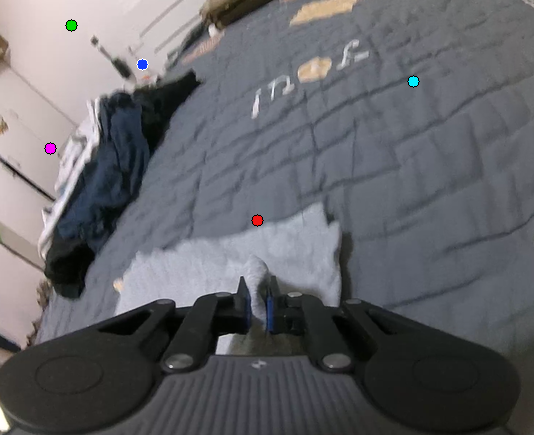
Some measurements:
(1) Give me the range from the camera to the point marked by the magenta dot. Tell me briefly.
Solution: About 161.5 cm from the camera.
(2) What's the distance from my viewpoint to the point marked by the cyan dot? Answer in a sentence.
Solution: That's 23.1 cm.
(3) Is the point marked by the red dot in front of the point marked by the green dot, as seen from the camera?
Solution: Yes
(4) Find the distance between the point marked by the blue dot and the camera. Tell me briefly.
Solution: Somewhere near 153.6 cm.
